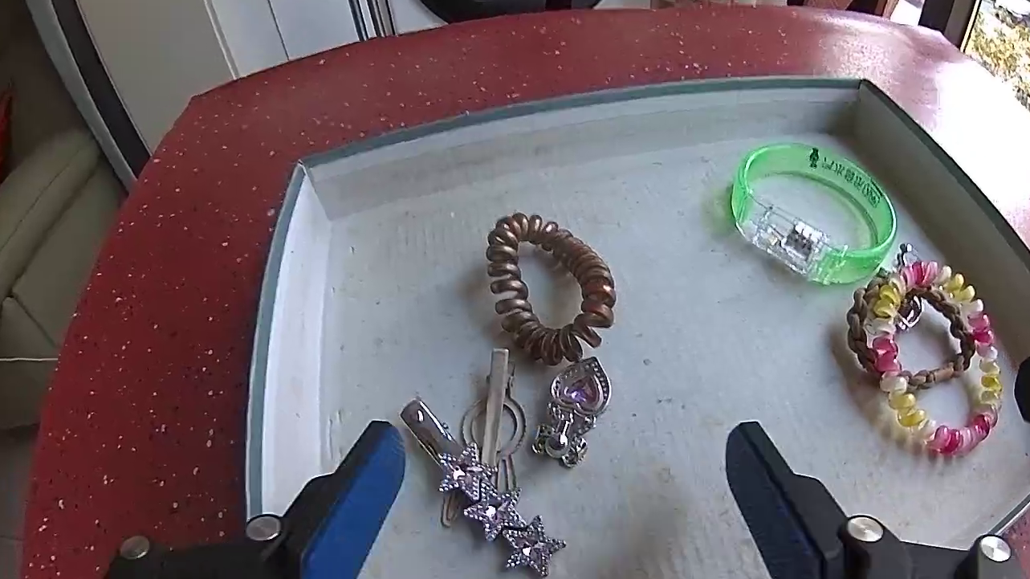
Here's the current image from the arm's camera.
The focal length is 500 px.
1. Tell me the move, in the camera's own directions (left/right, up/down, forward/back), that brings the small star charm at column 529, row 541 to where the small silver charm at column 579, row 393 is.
1.4 centimeters right, 3.7 centimeters up, 2.5 centimeters forward
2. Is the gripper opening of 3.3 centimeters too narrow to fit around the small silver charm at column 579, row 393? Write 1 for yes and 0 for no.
0
